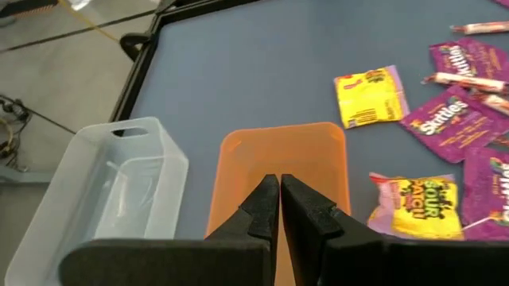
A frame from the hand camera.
Someone sees this photo directly on a screen. Which half, right or left, should they look at to find the yellow packet located at column 371, row 100?
right
Which side of the yellow packet located at column 371, row 100 would you tap to send it away from the middle of the picture, left or right?
left
